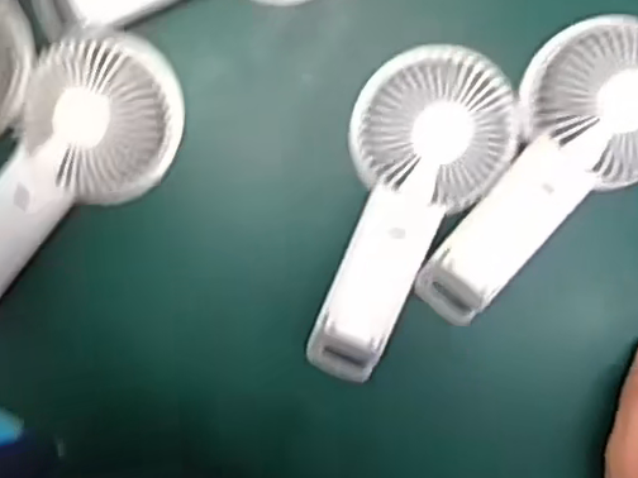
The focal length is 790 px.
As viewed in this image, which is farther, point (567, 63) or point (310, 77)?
point (310, 77)

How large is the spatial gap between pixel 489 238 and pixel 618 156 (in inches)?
3.02

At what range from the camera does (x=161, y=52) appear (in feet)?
1.434

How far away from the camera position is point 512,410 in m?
0.479

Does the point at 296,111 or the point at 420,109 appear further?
the point at 296,111

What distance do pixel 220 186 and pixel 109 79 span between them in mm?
88

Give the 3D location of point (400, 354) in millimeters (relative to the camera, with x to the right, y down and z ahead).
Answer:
(49, 70, 485)

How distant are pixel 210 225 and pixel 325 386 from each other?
0.119m

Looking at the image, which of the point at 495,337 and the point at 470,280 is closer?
the point at 470,280

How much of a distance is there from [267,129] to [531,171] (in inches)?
5.84

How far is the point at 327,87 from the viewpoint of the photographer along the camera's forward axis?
1.512ft

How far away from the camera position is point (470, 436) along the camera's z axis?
0.480m

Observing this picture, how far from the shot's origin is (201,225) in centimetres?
45.7

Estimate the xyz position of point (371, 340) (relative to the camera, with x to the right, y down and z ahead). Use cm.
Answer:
(2.9, 5.6, 43.6)

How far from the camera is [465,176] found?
417 millimetres

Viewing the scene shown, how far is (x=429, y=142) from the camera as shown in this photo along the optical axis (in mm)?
412

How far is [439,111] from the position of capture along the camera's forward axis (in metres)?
0.409

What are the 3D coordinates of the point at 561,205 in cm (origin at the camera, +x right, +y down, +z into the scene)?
(12.8, -1.8, 42.6)

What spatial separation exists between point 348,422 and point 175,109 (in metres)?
0.210

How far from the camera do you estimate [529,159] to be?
1.388 feet

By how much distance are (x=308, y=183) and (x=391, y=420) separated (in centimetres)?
15.1
